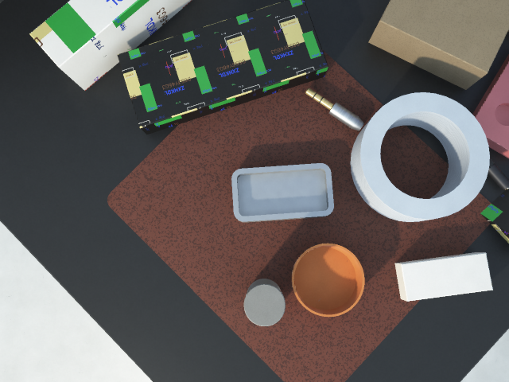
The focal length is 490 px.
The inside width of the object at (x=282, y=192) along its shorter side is 3.9 cm.
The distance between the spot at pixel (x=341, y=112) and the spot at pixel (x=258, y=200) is 11.3 cm.
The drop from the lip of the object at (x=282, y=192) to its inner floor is 1.0 cm.
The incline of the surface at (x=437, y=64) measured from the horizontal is 90°.
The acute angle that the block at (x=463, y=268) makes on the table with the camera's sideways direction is 8°.
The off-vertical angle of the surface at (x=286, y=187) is 90°.
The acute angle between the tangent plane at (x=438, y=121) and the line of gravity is 0°.
